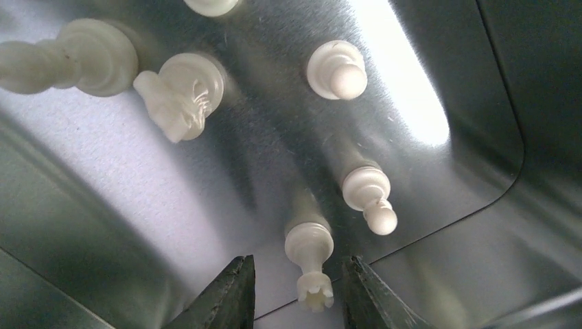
Operator: Which is further off, pixel column 391, row 215 or the silver tin at column 171, row 205?
Robot: The silver tin at column 171, row 205, I'd say.
Operator: Check: pixel column 134, row 114 nearer than 200 mm to camera?
Robot: Yes.
Operator: What is the depth value of pixel column 303, row 285?
Robot: I'd estimate 89 mm.
